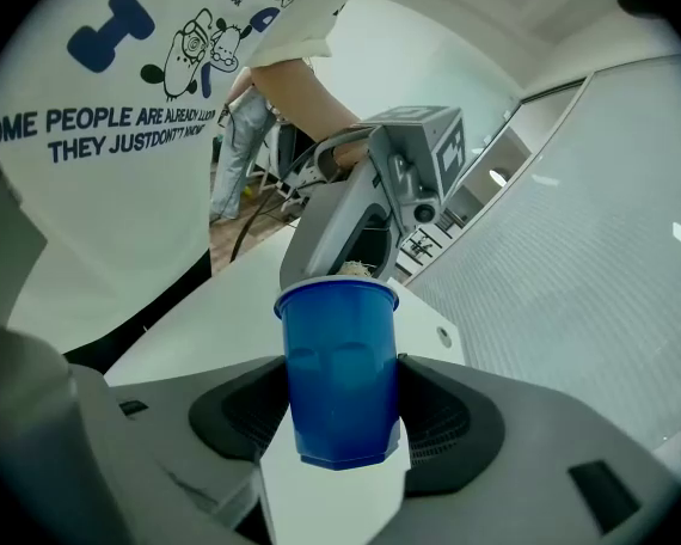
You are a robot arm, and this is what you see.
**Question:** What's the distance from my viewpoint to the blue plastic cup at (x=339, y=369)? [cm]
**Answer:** 6.7 centimeters.

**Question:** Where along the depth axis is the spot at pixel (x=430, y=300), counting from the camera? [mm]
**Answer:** Approximately 815 millimeters.

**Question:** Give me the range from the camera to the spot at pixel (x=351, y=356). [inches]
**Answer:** It's roughly 2.7 inches from the lens.

